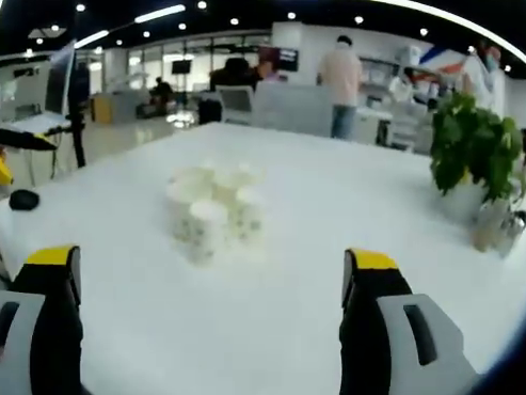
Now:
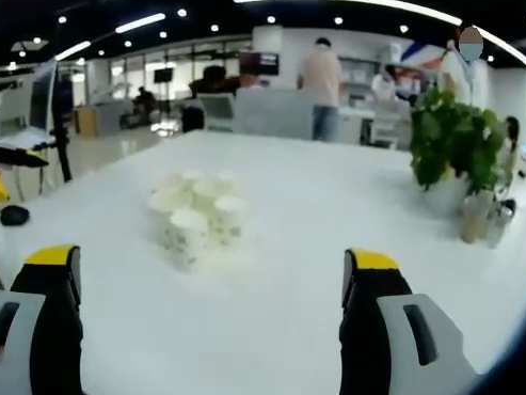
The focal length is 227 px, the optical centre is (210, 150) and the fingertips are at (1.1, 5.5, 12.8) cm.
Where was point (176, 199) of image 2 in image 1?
[196, 189]
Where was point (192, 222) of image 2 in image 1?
[213, 214]
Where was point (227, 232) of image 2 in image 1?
[247, 225]
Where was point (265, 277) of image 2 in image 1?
[282, 274]
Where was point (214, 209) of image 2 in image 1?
[236, 201]
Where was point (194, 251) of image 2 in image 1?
[212, 244]
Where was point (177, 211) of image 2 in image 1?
[197, 202]
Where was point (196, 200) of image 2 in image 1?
[217, 191]
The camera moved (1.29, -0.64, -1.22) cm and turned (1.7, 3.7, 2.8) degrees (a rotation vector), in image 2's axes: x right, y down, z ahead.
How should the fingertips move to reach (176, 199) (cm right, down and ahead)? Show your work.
In image 1: (196, 189)
Lens distortion: small
Corrected for the turn = (196, 189) rotated by (-1.7, -3.7, -2.8) degrees = (183, 197)
Disparity in x = 183 - 176 = 7 px, too small to triangulate
Depth: about 37.3 cm
Right of the camera = (x - centre x) * depth / focal length = (176 - 210) * 37.3 / 227 = -5.6 cm
Down from the camera = (y - centre y) * depth / focal length = (199 - 150) * 37.3 / 227 = 8.1 cm
From the fingertips = (right, down, depth) - fingertips = (-5.6, 8.1, 37.3) - (1.1, 5.5, 12.8) = (-6.7, 2.6, 24.5) cm
If I closed now, would that point be between the fingertips? no
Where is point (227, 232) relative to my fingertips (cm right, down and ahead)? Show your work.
In image 1: (247, 225)
Lens distortion: small
Corrected for the turn = (247, 225) rotated by (-1.7, -3.7, -2.8) degrees = (236, 230)
Disparity in x = 236 - 227 = 9 px, too small to triangulate
Depth: about 34.1 cm
Right of the camera: about 2.7 cm
Down from the camera: about 12.8 cm
From the fingertips = (right, down, depth) - fingertips = (2.7, 12.8, 34.1) - (1.1, 5.5, 12.8) = (1.6, 7.3, 21.3) cm
If I closed now, would that point be between the fingertips? no
